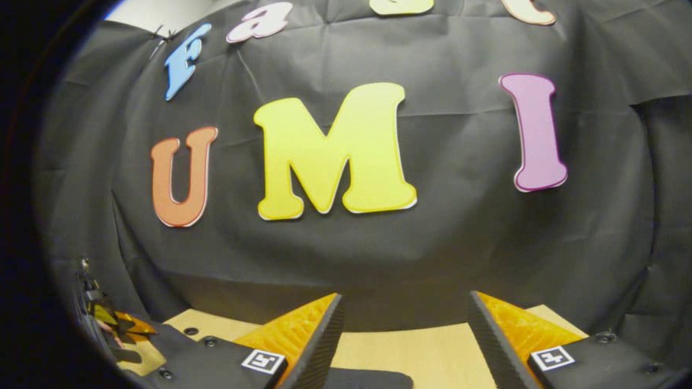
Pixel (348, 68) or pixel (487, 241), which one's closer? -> Pixel (487, 241), I think.
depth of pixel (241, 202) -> About 552 mm from the camera.
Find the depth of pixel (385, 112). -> It's 494 mm away.
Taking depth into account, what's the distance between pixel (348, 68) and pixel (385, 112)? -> approx 174 mm
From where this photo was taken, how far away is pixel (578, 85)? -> Its depth is about 384 mm.
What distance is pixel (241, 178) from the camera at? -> The depth is 557 mm.
